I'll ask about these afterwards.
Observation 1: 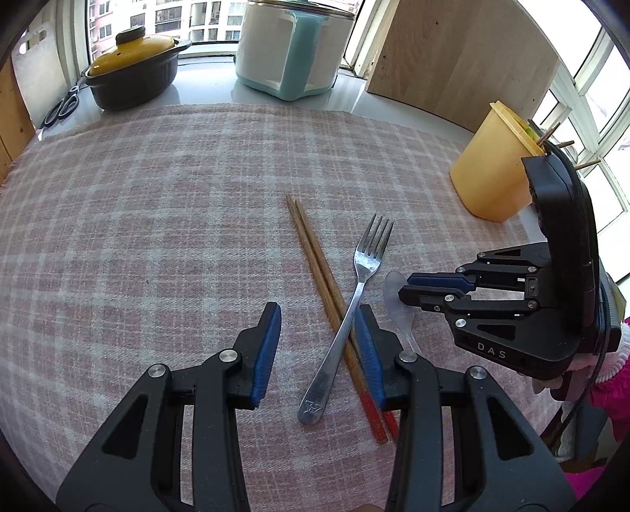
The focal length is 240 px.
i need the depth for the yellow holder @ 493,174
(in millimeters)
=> 231
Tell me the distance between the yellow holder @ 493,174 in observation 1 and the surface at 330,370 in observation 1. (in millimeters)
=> 285
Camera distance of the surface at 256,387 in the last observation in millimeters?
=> 68
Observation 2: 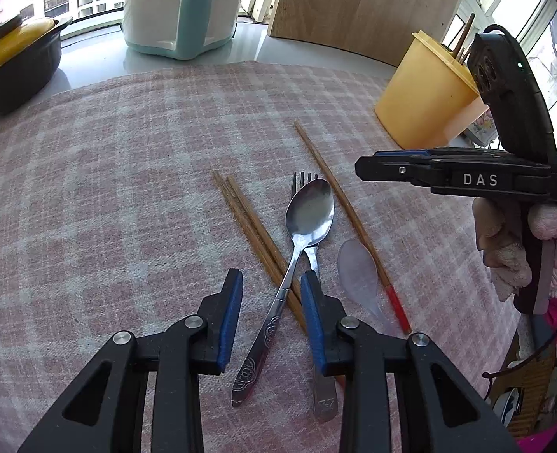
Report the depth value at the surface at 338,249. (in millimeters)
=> 180
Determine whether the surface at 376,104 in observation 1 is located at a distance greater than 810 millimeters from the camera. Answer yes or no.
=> no
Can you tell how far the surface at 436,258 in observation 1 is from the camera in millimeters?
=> 230
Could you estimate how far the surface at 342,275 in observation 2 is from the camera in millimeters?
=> 171
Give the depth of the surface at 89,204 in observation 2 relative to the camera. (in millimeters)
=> 132
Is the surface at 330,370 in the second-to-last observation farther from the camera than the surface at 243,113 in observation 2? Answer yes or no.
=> no
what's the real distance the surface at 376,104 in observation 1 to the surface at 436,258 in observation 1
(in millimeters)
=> 312
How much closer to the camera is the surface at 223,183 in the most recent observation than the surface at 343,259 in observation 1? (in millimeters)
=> 29
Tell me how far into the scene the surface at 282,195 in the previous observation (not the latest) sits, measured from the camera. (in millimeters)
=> 216
